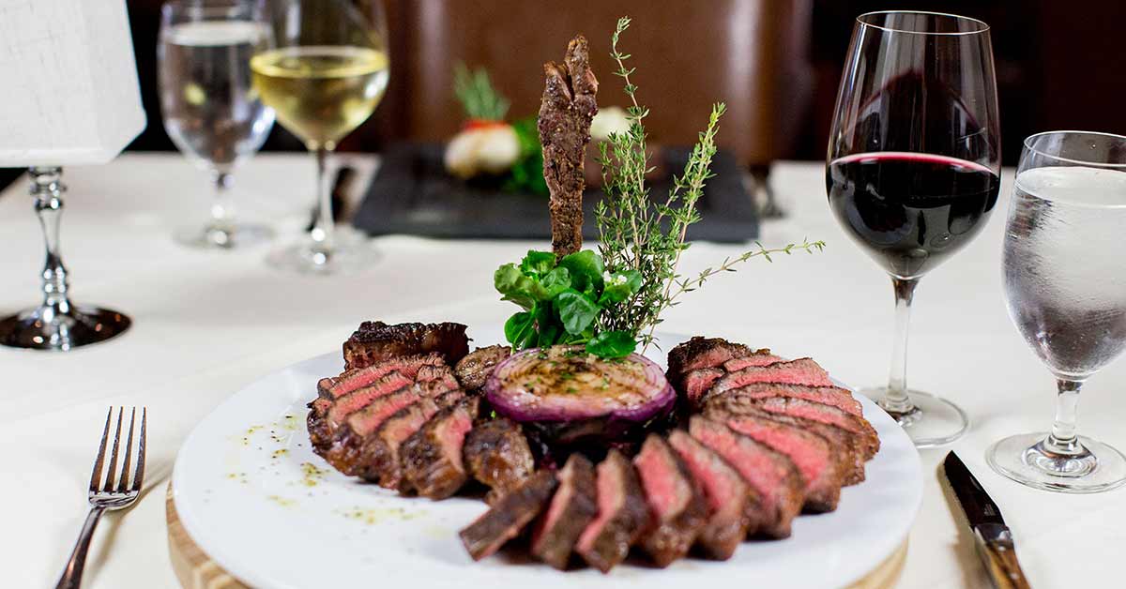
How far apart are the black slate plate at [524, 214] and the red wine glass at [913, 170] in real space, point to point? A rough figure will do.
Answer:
44 centimeters
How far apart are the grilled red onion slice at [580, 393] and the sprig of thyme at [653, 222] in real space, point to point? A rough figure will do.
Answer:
13 centimeters
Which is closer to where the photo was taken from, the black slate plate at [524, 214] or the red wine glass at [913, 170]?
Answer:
The red wine glass
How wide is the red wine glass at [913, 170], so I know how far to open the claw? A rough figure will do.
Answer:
9 centimeters
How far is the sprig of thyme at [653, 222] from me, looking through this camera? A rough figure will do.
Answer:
95 centimeters
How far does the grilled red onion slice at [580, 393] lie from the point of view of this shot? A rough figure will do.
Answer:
86 centimeters
